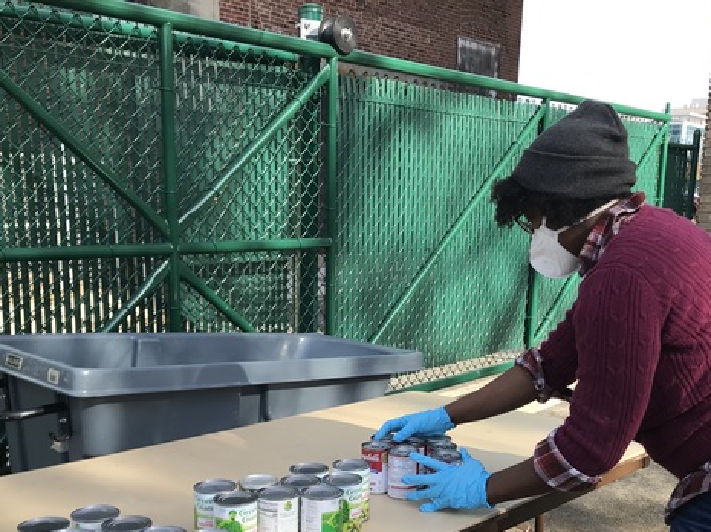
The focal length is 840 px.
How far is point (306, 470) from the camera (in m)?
2.35
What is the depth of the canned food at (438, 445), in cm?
260.2
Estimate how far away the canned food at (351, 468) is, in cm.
226.4
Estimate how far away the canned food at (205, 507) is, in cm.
198.7
